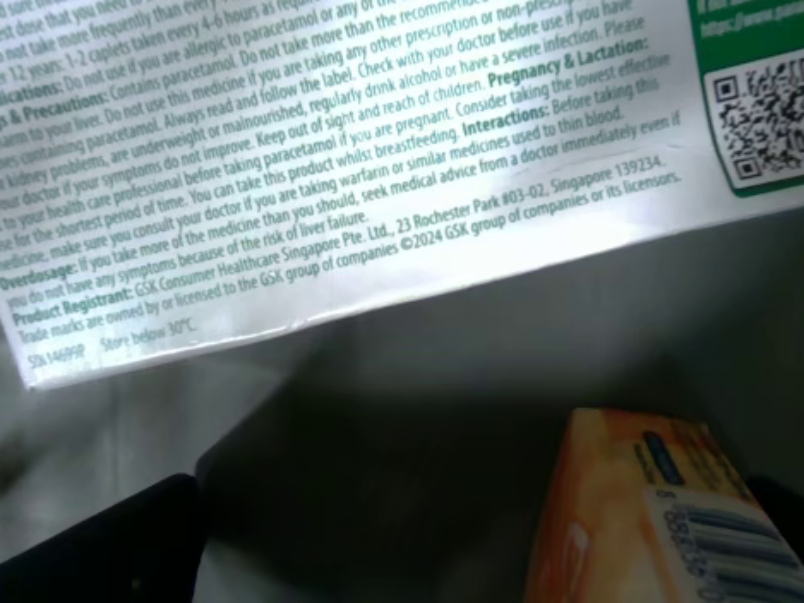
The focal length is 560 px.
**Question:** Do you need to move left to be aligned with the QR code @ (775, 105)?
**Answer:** nope

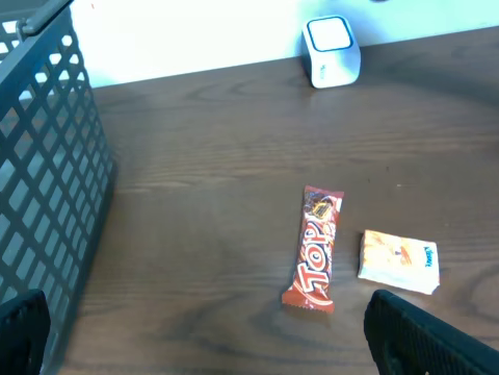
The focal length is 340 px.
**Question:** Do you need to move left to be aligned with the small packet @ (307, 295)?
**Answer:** nope

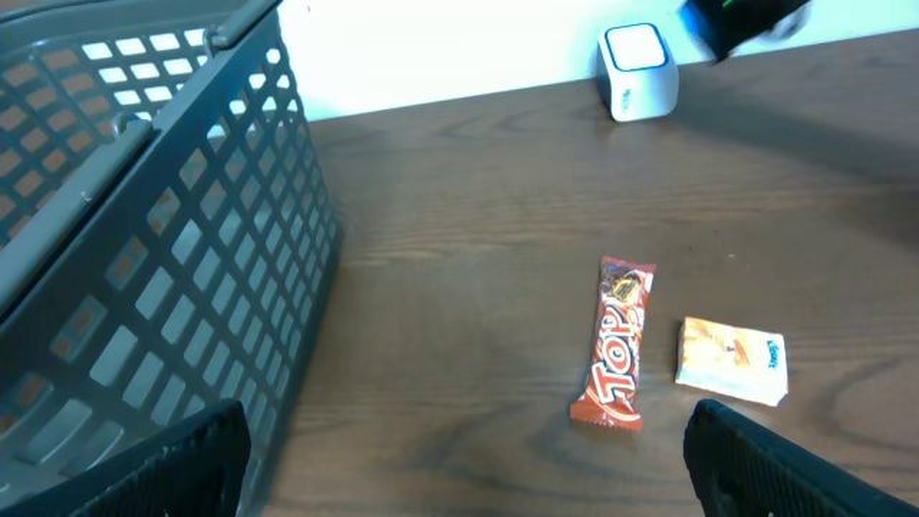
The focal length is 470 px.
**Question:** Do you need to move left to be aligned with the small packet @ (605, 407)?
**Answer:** nope

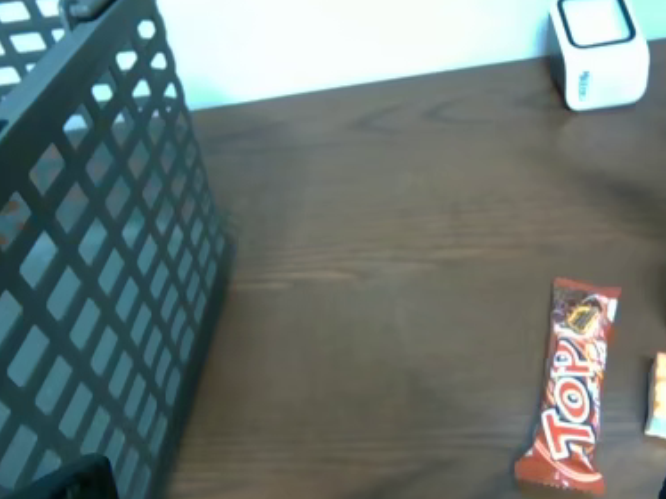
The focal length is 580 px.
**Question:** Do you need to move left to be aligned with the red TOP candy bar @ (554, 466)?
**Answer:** nope

